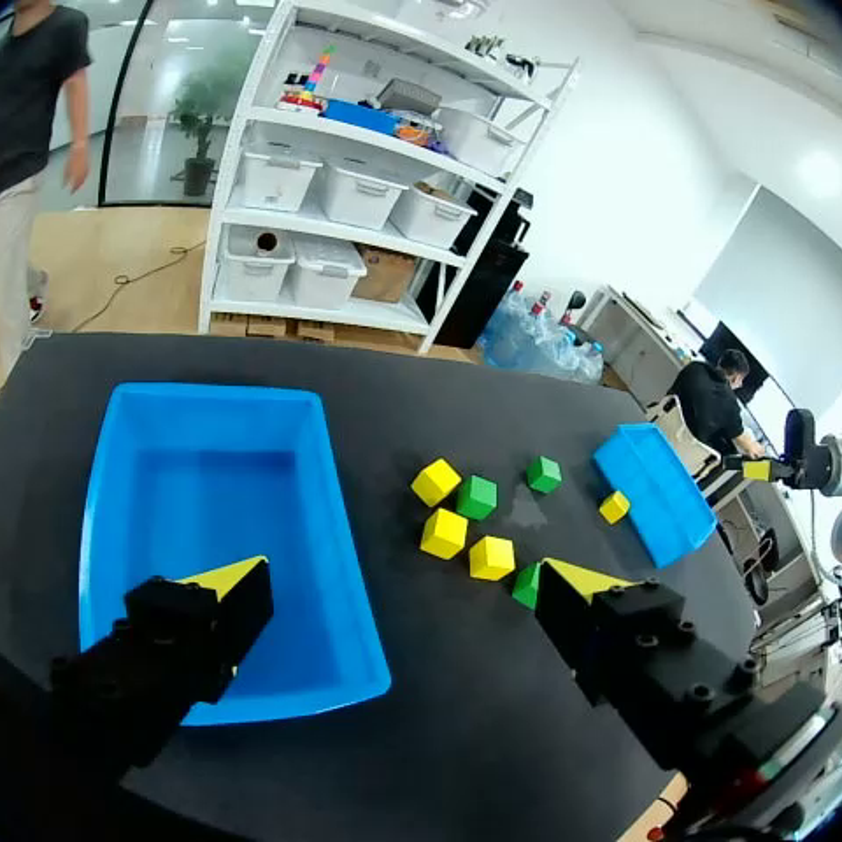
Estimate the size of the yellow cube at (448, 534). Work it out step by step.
Physical size ≈ 3.7 cm
Edge pixels: (424, 527), (464, 540)
Apparent size = √((464 − 424)² + (540 − 527)²) = 42 px
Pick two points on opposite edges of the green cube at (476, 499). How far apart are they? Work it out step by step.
Physical size ≈ 4.2 cm
Edge pixels: (472, 519), (482, 478)
Apparent size = √((482 − 472)² + (519 − 478)²) = 42 px
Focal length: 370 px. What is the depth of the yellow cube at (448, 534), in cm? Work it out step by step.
Distance = focal length × physical size / apparent size = 370 × 3.7 / 42 = 32.6 cm
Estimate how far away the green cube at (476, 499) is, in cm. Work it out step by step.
Distance = focal length × physical size / apparent size = 370 × 4.2 / 42 = 37.0 cm
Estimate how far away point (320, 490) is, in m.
0.259
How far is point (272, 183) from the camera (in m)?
1.065
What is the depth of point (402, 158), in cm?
145.3
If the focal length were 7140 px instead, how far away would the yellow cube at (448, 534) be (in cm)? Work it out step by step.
Distance = focal length × physical size / apparent size = 7140 × 3.7 / 42 = 629.0 cm
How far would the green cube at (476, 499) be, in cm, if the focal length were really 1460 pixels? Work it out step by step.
Distance = focal length × physical size / apparent size = 1460 × 4.2 / 42 = 146.0 cm
